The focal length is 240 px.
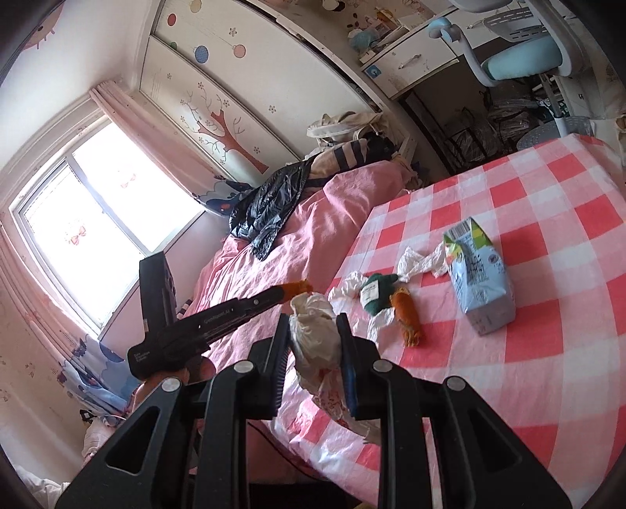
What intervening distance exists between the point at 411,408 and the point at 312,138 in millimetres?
1382

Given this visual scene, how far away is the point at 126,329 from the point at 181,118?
63.07 inches

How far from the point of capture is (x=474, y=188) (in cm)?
31.1

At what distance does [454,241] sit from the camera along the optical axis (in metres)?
0.23

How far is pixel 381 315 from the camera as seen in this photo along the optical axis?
0.28m

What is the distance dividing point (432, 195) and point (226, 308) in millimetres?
394

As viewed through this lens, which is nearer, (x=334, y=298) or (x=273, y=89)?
(x=334, y=298)

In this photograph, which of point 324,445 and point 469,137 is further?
point 469,137

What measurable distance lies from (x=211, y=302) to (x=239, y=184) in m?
0.93

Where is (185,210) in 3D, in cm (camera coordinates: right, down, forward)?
(-94.9, -39.2, 159.5)

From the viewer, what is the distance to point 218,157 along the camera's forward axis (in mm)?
1634

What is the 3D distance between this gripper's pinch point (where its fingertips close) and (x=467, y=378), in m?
0.14

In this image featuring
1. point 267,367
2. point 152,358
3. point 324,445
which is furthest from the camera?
point 324,445

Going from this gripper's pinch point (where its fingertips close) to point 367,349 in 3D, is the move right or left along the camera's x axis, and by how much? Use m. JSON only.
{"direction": "right", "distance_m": 0.020}

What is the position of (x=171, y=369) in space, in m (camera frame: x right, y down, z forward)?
(-0.120, 0.090, 0.165)

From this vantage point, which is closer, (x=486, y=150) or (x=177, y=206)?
(x=486, y=150)

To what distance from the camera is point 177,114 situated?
1.42 metres

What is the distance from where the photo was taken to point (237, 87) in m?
1.11

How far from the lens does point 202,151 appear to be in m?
1.65

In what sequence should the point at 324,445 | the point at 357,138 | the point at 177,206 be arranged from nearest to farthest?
the point at 324,445 → the point at 357,138 → the point at 177,206

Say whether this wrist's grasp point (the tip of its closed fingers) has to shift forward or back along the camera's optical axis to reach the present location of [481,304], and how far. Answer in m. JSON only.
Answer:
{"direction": "forward", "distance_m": 0.023}

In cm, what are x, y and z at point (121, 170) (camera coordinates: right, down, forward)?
(-150.0, -72.7, 133.5)

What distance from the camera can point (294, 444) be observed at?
22.3 cm

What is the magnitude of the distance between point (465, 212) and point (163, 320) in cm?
39.7

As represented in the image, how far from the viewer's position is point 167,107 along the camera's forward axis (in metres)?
1.39

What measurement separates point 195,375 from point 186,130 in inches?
78.71

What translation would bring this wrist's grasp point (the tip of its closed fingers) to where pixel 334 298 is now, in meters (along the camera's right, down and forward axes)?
(0.035, 0.024, 0.275)
